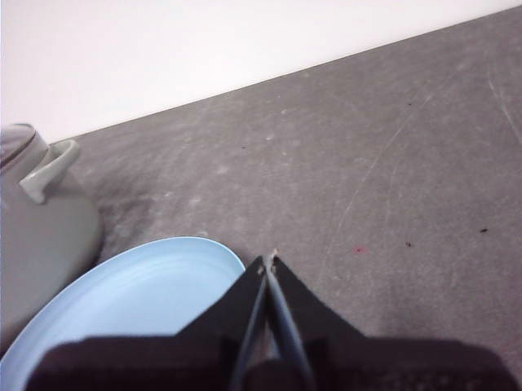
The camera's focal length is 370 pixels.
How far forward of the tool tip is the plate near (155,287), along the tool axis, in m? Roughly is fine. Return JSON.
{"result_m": 0.16}
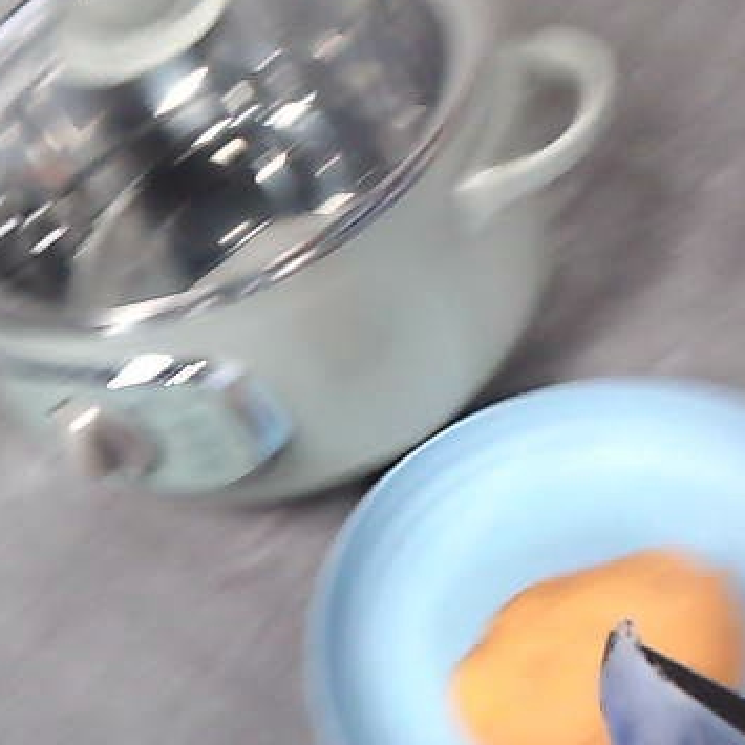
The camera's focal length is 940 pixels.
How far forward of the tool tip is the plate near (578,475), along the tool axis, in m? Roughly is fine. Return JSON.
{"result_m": 0.22}
